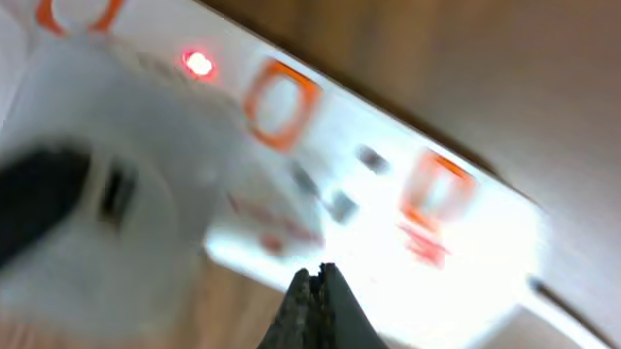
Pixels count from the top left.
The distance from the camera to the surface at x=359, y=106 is 10.3 cm.
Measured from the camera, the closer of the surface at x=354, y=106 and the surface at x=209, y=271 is the surface at x=354, y=106.
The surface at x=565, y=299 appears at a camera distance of 15.7 cm.
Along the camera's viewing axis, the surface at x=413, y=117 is 12.4 cm out.
